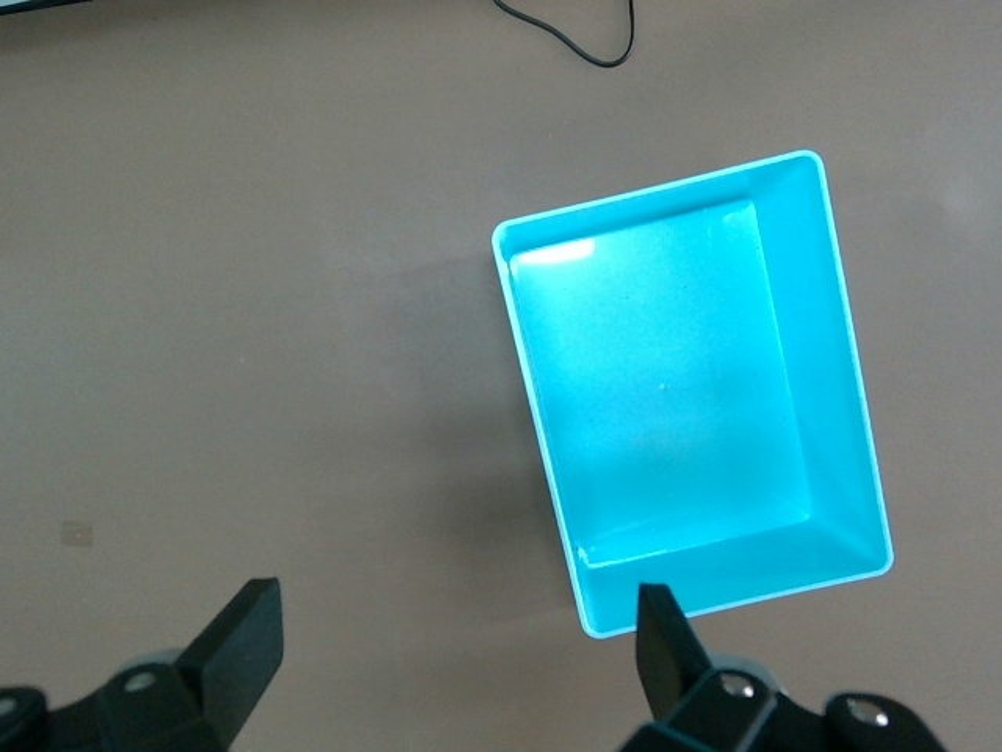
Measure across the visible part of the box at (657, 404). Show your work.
Physical size ≈ 25.7 cm
Opposite edges: (537, 433), (856, 359)
Size in the image = √((856 − 537)² + (433 − 359)²) = 327 px
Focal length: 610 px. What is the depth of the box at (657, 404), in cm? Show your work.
Depth = focal length × physical size ÷ size in the image = 610 × 25.7 ÷ 327 = 47.9 cm
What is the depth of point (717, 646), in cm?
56.0
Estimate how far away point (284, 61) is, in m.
0.52
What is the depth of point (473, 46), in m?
0.52
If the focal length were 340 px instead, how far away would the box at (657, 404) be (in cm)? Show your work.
Depth = focal length × physical size ÷ size in the image = 340 × 25.7 ÷ 327 = 26.7 cm
